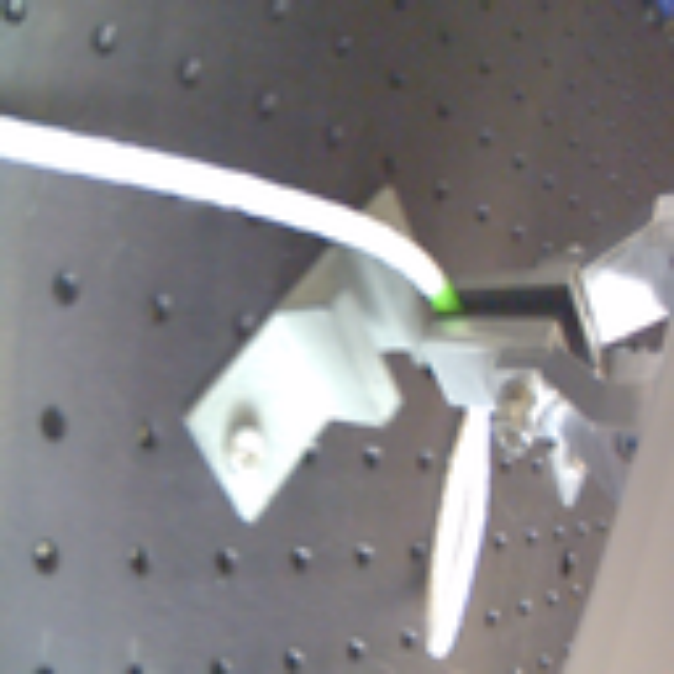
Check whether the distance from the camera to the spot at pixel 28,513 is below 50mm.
no
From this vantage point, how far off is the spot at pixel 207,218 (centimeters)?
15.3cm
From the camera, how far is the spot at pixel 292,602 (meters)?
0.166m
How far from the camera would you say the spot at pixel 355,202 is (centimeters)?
18.5cm
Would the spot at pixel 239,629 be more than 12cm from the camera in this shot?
yes
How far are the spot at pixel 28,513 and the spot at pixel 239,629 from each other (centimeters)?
6.6cm
